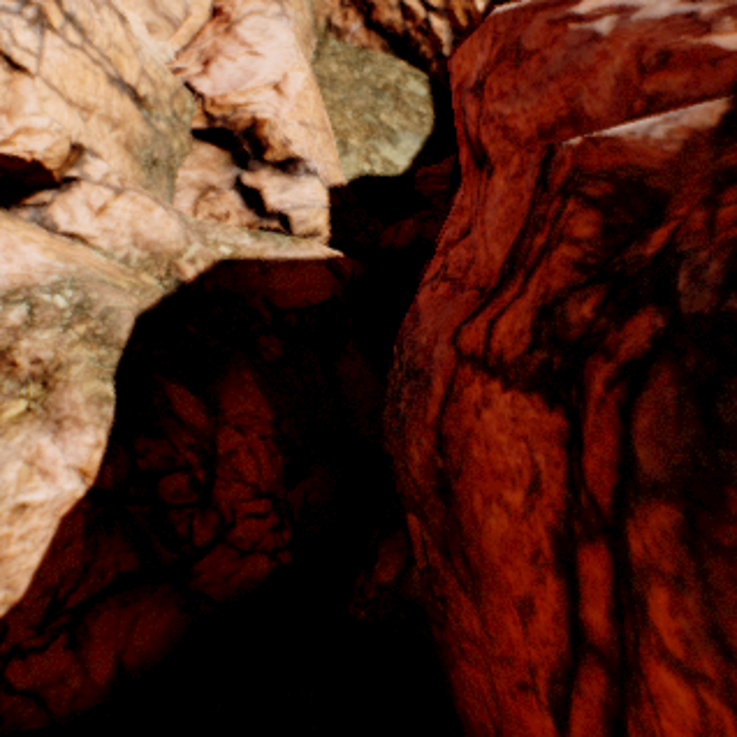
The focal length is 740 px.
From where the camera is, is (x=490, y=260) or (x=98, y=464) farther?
(x=98, y=464)

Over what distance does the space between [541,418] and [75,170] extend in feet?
36.8

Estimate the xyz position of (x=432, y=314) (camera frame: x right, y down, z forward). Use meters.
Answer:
(0.96, -0.90, 11.37)

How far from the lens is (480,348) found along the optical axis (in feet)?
27.6

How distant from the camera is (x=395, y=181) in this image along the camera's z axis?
66.3ft

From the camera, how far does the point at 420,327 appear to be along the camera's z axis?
1127 centimetres

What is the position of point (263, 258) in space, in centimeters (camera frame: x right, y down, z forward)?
(-226, -243, 1559)

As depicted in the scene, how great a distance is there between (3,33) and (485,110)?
940 cm

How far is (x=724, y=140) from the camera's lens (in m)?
6.32

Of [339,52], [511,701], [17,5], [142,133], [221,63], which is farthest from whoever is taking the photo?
[339,52]

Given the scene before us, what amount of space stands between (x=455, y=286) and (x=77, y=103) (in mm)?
8876

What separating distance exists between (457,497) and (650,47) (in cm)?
557

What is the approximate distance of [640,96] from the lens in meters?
7.57

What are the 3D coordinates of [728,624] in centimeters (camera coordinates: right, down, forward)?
(203, 140, 445)

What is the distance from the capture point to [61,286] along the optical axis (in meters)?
12.8

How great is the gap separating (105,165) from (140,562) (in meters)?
7.70

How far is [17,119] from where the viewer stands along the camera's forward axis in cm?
1310

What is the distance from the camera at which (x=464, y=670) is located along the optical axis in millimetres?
10471

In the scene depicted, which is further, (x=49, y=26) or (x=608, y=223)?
(x=49, y=26)

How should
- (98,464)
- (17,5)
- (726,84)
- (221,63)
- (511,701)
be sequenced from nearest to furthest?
(726,84) < (511,701) < (98,464) < (17,5) < (221,63)

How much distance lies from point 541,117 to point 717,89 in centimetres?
253

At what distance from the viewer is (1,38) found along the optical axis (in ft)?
42.9

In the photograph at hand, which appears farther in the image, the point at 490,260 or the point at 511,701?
the point at 490,260
